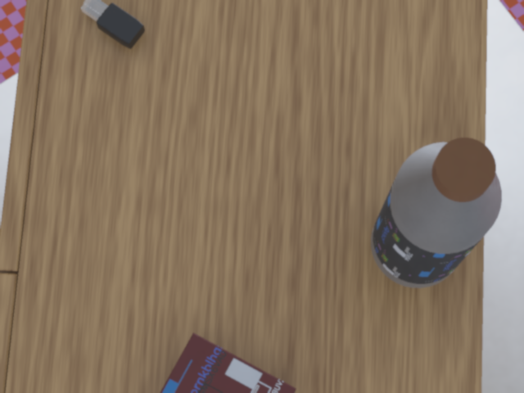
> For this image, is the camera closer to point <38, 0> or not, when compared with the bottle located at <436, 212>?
no
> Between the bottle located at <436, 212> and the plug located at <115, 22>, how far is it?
281 millimeters
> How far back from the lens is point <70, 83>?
802 millimeters
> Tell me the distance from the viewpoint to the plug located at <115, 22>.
799 millimeters
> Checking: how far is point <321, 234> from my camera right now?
779 millimeters
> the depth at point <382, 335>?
764 millimeters
